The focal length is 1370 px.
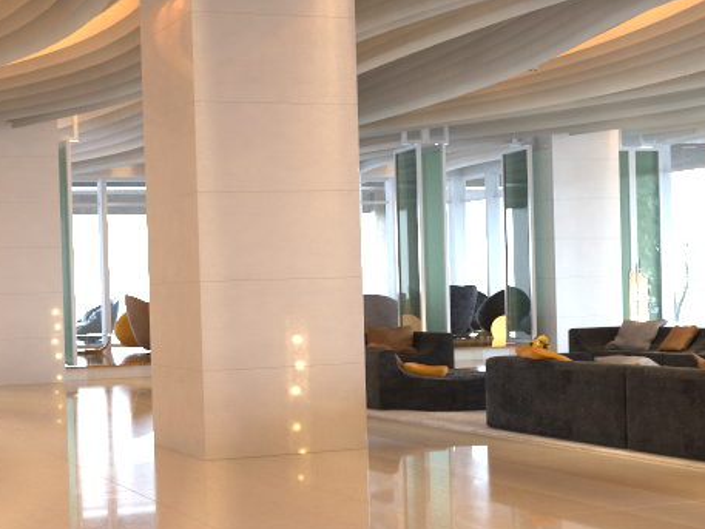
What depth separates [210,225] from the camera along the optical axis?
31.2 feet

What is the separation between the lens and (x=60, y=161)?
1936 centimetres

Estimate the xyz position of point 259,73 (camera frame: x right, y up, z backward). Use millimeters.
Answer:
(-659, 1348, -9697)

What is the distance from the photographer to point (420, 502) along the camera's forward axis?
742cm

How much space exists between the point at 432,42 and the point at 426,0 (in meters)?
1.71

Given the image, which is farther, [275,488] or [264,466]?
[264,466]

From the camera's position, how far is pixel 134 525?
6.82 metres

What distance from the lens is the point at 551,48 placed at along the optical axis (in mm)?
14570

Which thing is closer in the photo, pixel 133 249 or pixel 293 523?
pixel 293 523

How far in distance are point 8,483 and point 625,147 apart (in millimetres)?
16549

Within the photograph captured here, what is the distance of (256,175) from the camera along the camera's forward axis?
9667 mm

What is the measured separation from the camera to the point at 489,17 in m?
12.5

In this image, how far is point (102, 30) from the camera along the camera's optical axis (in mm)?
14054

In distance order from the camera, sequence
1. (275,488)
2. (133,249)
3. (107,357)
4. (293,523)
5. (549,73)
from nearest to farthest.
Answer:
(293,523)
(275,488)
(549,73)
(107,357)
(133,249)

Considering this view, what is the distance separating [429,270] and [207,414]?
1275cm

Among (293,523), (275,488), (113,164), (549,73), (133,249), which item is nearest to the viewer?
(293,523)

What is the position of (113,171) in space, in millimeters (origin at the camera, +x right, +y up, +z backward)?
(-4645, 1798, -26362)

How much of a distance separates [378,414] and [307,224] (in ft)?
10.7

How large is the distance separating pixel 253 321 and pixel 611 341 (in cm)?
865

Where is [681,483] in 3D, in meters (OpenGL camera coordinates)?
(1.86, -1.25, -7.93)

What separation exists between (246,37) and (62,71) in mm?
6647

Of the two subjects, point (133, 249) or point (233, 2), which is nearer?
point (233, 2)

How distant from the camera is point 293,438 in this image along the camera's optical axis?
972 centimetres
